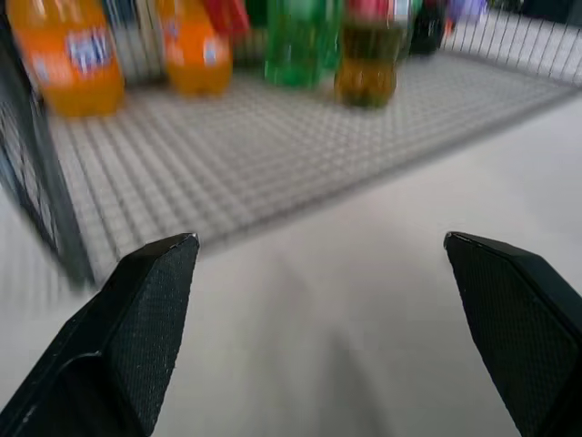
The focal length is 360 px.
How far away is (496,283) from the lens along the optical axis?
78mm

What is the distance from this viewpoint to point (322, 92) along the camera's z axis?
333mm

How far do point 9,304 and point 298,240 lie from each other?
0.404 ft

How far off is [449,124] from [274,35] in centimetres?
18.1

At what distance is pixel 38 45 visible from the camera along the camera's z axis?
0.247 m

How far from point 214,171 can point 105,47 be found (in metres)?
0.135

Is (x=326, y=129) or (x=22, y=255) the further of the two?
(x=326, y=129)

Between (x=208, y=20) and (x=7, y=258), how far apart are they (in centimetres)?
22.0

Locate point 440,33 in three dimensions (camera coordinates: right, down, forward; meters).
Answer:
(0.177, -0.223, 0.424)

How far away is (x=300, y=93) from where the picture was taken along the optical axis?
0.330 m

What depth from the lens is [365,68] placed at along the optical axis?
0.294m

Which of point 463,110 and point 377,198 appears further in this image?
point 463,110

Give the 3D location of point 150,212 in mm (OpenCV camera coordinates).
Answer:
(-76, -4, 192)

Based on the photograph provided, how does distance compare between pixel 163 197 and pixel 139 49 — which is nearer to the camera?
pixel 163 197

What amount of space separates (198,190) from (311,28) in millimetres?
200

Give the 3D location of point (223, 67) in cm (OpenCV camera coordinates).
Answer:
(-6.0, -13.2, 31.0)

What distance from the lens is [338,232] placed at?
0.596ft

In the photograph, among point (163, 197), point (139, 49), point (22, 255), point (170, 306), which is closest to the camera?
point (170, 306)

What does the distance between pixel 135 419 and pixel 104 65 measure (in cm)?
27.7

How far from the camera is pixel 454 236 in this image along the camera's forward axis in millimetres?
96

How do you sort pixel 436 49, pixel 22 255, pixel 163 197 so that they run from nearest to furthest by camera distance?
pixel 22 255 → pixel 163 197 → pixel 436 49

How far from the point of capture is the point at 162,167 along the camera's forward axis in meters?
0.229

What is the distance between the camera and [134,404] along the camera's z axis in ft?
0.204
